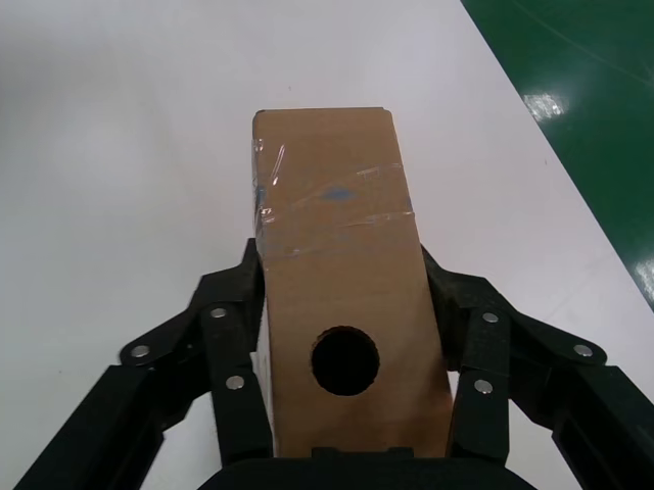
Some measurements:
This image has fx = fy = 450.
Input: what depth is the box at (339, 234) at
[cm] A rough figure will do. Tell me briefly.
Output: Looking through the camera, the box at (339, 234) is about 14 centimeters away.
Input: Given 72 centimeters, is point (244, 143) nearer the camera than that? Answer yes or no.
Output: Yes
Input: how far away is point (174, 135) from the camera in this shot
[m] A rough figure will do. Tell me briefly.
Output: The estimated depth of point (174, 135) from the camera is 0.42 meters.
